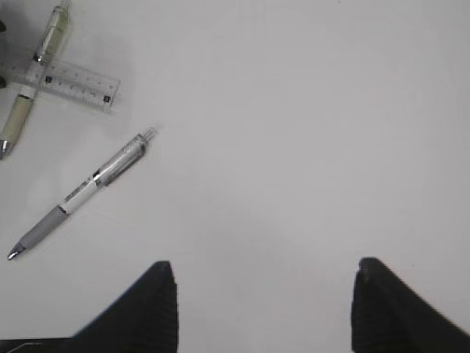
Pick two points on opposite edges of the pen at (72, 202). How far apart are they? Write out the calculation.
Physical size ~ 15.0 cm
Edge pixels: (7, 258), (156, 132)
Size in the image = sqrt((156 - 7)**2 + (258 - 132)**2) = 195 px
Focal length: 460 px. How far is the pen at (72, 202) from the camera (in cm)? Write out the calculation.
Distance from the camera = focal length * physical size / size in the image = 460 * 15.0 / 195 = 35.4 cm
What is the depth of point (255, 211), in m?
0.38
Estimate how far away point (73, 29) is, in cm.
39.9
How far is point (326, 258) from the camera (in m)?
0.38
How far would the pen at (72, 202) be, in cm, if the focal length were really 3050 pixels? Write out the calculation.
Distance from the camera = focal length * physical size / size in the image = 3050 * 15.0 / 195 = 234.6 cm
